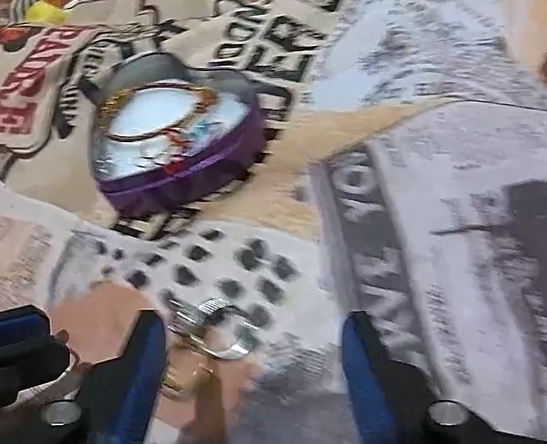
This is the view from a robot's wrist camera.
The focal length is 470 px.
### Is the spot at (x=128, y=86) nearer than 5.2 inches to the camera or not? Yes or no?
no

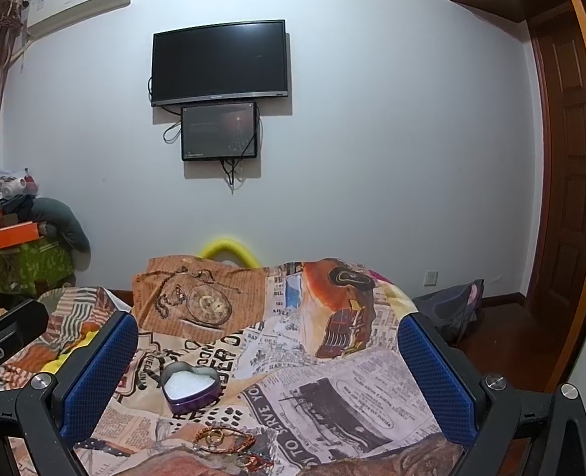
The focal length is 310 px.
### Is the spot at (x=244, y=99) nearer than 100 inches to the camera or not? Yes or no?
yes

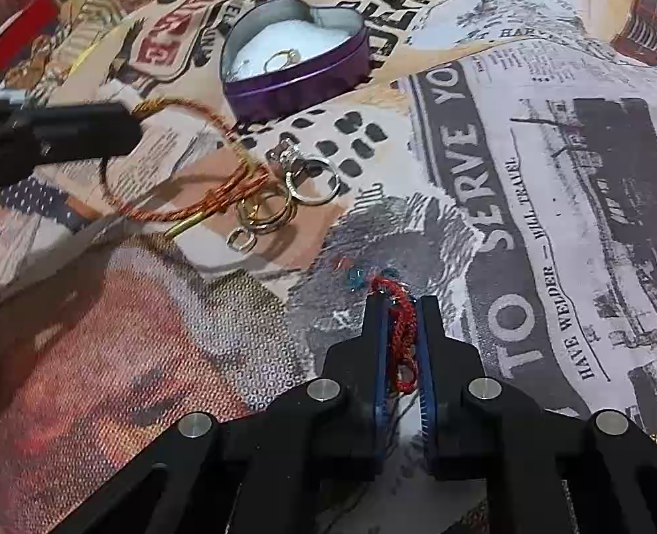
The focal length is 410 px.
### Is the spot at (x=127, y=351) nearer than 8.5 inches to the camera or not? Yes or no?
yes

